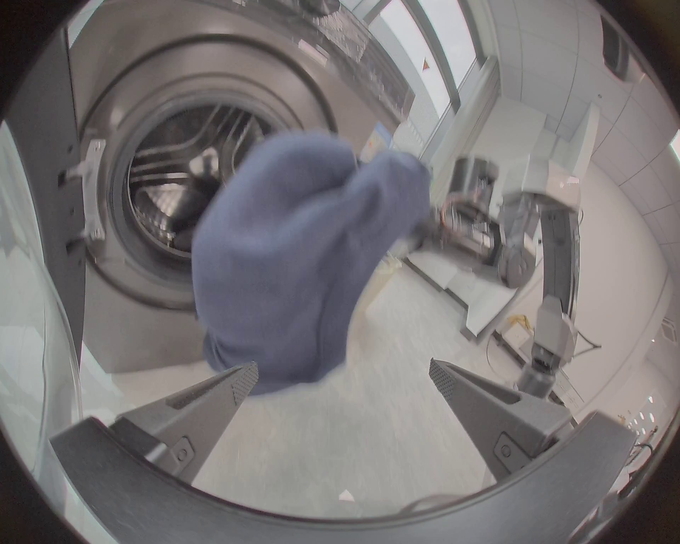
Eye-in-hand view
Q: Is point (373, 407) more distant from the camera than 0.83 m?
A: No.
Q: Along the viewing direction, how far away is point (275, 404)? (Unit: meters) Number only.
A: 0.442
Q: need distance point (438, 301) to point (240, 132)
(Unit: meters) Number only.
A: 2.231
Q: Next: point (358, 423) or point (240, 132), which is closer to the camera?
A: point (240, 132)
Q: What's the depth of point (438, 301) in this frame? (Unit: meters) Number only.
A: 1.956
Q: Please tell me the depth of point (364, 313) as seen from the camera. (Unit: meters) Number only.
A: 1.050
Q: Report the depth value at point (378, 335). (Unit: meters) Number only.
A: 0.943
Q: Measure the straight-line distance from point (275, 404) to point (373, 407). (Unit: meters) Number only.
A: 0.348
